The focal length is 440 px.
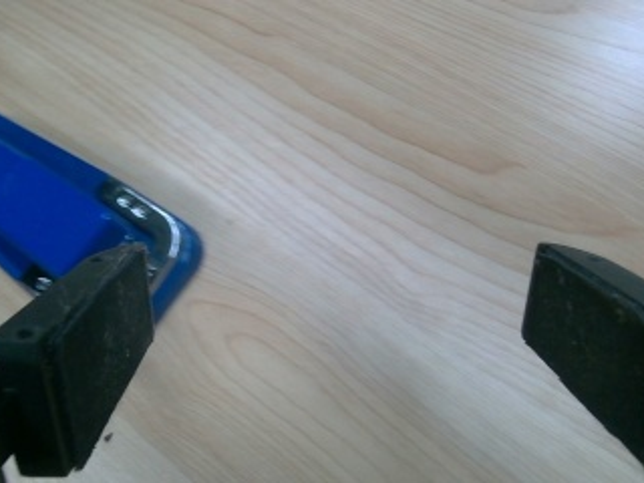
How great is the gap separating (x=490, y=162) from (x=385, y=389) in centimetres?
10.6

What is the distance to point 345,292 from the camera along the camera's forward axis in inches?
6.80

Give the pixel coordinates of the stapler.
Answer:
(29, 212)

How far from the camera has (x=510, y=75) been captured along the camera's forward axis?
0.679 ft

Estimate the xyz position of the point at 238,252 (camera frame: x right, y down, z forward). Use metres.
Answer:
(-0.035, 0.005, 0.180)

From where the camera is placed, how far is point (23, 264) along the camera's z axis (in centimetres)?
16.5

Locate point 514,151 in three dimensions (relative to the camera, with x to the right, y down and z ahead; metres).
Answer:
(0.083, -0.039, 0.193)

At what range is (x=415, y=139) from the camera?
19.7 cm

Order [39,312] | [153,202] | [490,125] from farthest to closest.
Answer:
1. [490,125]
2. [153,202]
3. [39,312]

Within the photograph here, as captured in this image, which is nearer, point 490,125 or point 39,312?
point 39,312

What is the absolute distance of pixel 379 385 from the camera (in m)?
0.160

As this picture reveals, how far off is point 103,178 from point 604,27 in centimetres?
24.3

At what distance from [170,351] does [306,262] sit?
2.49 inches

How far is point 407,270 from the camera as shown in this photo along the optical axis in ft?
0.575

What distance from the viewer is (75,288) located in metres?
0.072

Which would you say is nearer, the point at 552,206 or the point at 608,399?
the point at 608,399

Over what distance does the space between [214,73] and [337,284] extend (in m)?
0.123

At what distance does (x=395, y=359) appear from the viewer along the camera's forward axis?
0.163 metres
